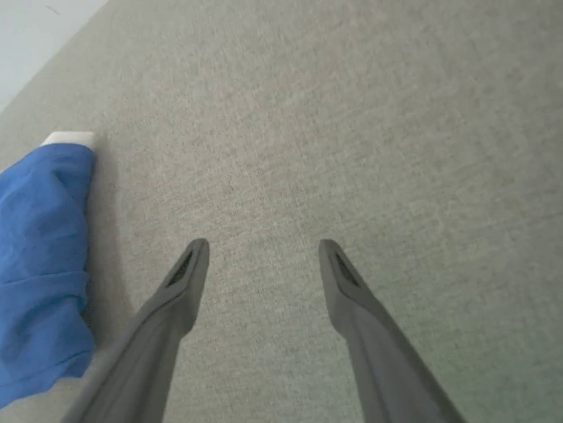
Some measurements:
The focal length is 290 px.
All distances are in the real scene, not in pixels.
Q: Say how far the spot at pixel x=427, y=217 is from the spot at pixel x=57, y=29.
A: 25.5 inches
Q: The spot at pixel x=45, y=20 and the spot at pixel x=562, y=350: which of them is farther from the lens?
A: the spot at pixel x=45, y=20
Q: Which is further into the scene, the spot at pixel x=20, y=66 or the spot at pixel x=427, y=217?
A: the spot at pixel x=20, y=66
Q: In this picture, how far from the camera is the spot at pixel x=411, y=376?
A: 2.2 inches
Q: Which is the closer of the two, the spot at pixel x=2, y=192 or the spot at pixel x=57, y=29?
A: the spot at pixel x=2, y=192
